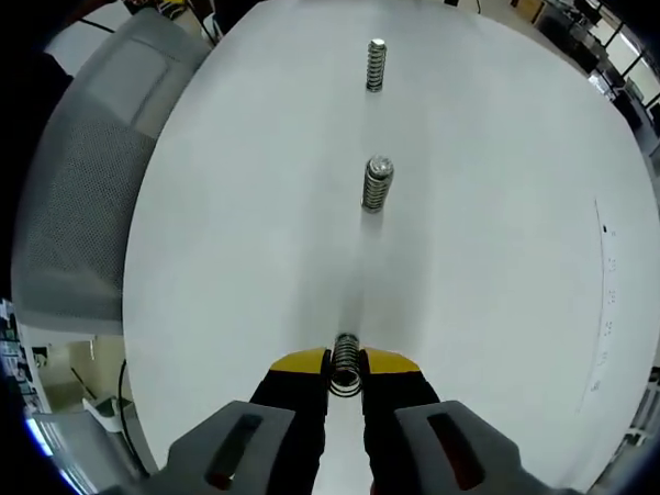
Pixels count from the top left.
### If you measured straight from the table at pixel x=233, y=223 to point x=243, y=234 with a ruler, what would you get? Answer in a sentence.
The vector from the table at pixel x=233, y=223 to point x=243, y=234 has a length of 1.4 cm.

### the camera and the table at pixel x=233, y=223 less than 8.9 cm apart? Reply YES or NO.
NO

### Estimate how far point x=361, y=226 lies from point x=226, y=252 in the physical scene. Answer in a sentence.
As the crow flies, point x=226, y=252 to point x=361, y=226 is 10.6 cm.

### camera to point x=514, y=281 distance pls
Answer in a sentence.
Seen from the camera, point x=514, y=281 lies at a depth of 14.5 cm.

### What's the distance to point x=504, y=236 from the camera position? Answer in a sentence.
The z-distance from the camera to point x=504, y=236 is 15.2 cm.

